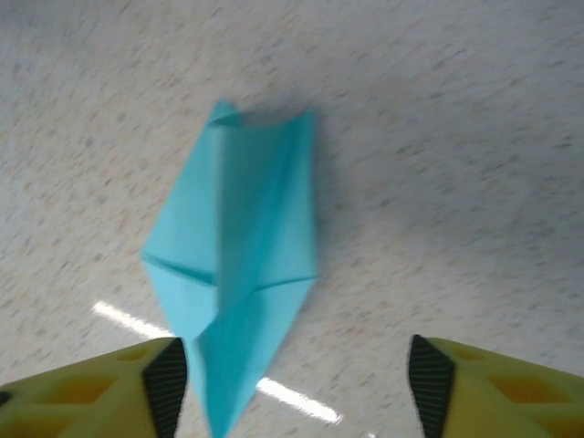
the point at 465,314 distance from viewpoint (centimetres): 20
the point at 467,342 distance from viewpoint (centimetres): 20
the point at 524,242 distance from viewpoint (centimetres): 20
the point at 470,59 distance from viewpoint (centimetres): 20
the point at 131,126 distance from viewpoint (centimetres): 22
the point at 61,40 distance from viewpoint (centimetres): 23
